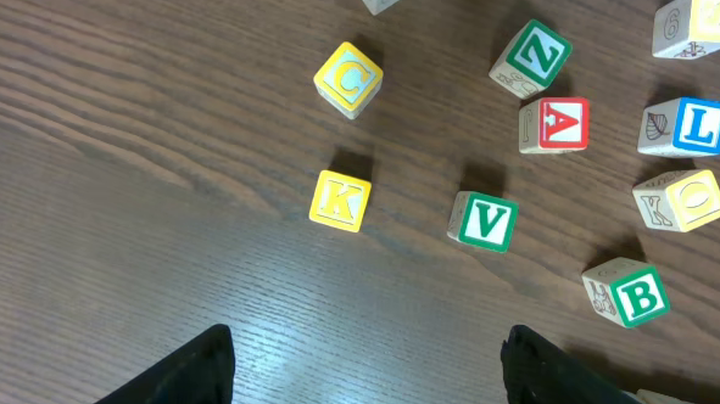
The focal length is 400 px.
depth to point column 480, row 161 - 10 inches
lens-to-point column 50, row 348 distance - 10 inches
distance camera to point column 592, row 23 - 10 inches
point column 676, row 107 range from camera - 9 inches
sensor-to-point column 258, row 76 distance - 10 inches
